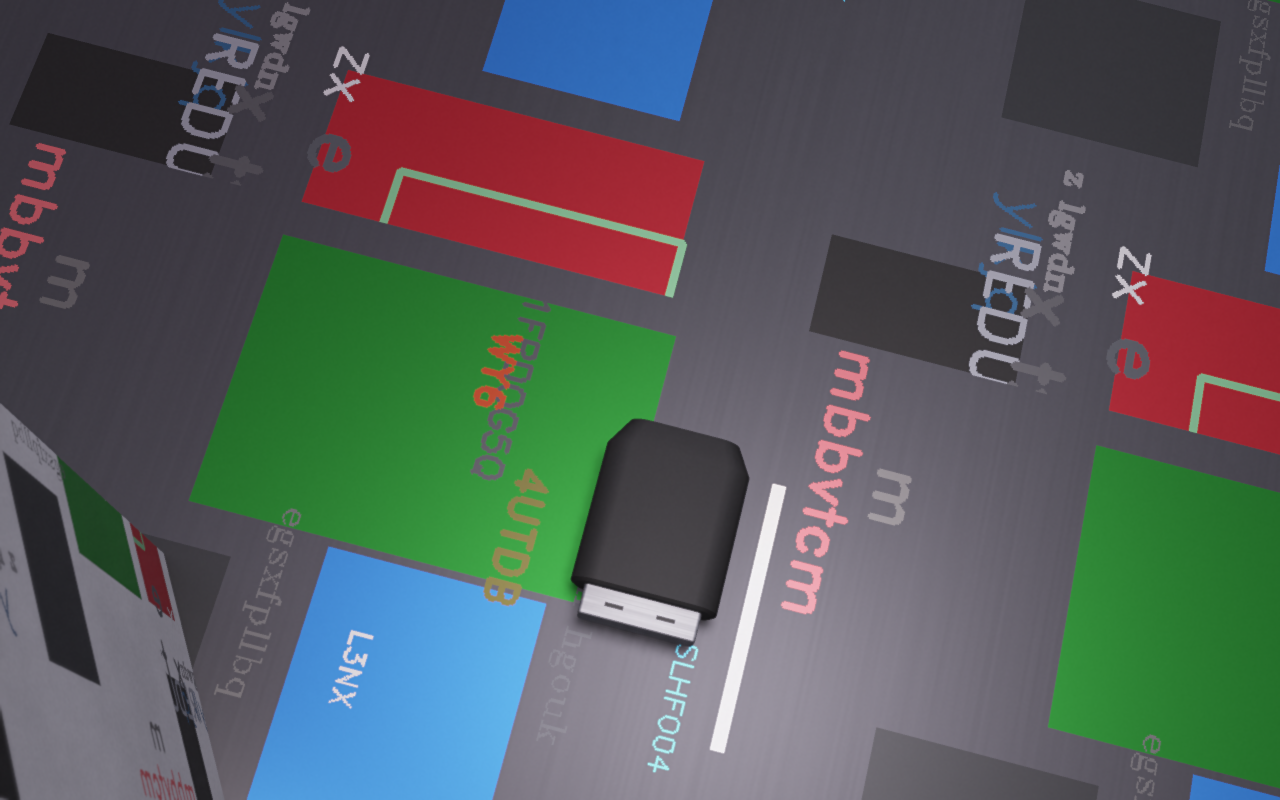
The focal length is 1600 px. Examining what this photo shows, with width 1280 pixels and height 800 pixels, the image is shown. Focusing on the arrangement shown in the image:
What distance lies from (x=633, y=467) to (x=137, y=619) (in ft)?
0.341

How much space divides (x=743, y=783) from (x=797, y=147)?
0.146 meters

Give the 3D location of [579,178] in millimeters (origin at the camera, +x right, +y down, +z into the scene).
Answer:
(-14, -51, 369)

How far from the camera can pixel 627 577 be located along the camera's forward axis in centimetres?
32.8

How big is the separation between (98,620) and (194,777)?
0.176ft

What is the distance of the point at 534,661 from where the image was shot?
1.098ft

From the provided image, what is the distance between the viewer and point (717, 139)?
37.4 centimetres

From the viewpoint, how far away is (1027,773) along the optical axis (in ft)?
1.094

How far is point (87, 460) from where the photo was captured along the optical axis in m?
0.342

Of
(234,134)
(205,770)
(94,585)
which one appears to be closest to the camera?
(94,585)

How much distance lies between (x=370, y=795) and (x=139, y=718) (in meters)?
0.071

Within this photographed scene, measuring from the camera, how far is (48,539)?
241mm

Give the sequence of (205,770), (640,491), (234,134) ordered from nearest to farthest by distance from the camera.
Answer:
1. (205,770)
2. (640,491)
3. (234,134)

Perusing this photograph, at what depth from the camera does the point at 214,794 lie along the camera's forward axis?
313 mm

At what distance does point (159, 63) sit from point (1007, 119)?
0.200 m

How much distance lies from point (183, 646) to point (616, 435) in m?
0.099

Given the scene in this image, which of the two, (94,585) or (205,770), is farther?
(205,770)

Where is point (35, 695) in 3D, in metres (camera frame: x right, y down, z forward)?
(-0.079, 0.039, 0.209)

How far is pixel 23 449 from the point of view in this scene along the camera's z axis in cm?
24.2

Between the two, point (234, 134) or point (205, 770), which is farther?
point (234, 134)

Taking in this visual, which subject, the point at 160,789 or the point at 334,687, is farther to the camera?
the point at 334,687

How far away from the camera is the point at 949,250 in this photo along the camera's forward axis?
0.368 meters

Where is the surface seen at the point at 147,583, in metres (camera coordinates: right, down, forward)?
(-0.095, 0.035, 0.309)
